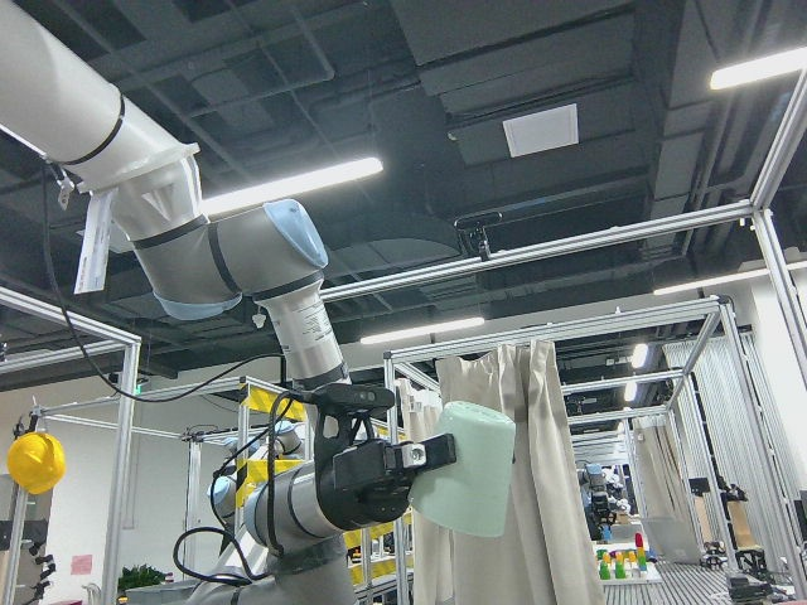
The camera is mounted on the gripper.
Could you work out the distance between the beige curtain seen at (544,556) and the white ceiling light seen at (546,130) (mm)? 3429 mm
